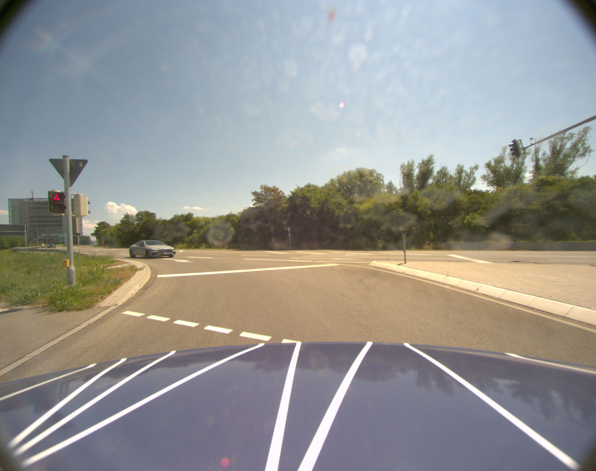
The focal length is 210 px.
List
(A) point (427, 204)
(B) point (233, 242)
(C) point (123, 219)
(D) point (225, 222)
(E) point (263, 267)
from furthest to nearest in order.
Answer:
(C) point (123, 219) → (D) point (225, 222) → (B) point (233, 242) → (A) point (427, 204) → (E) point (263, 267)

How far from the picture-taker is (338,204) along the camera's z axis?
104ft

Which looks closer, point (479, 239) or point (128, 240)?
point (479, 239)

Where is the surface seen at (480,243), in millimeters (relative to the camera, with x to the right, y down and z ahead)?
(19281, 563, 22299)

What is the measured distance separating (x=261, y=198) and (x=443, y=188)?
85.9 feet

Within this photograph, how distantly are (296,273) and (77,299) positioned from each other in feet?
21.1

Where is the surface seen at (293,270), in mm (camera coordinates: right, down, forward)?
(-285, 1477, 9617)

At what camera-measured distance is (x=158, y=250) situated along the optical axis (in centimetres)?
1580

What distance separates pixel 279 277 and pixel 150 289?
13.9ft

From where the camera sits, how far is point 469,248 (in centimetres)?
2238

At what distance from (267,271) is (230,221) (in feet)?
125

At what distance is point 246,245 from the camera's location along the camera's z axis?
36330mm

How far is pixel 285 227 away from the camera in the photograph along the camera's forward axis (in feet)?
112

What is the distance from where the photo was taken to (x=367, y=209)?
26.7m

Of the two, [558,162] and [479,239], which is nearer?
[479,239]

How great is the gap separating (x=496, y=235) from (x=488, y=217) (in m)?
2.21

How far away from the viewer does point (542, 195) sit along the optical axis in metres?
21.7

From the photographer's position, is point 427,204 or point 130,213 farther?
point 130,213

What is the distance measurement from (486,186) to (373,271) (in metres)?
41.0

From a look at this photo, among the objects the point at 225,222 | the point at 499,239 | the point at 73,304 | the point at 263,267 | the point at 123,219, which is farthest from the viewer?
the point at 123,219

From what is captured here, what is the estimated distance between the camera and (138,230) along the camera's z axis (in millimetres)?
54857

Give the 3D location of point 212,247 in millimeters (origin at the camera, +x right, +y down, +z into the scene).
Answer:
(-16578, 1856, 40047)

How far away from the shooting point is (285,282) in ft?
23.6
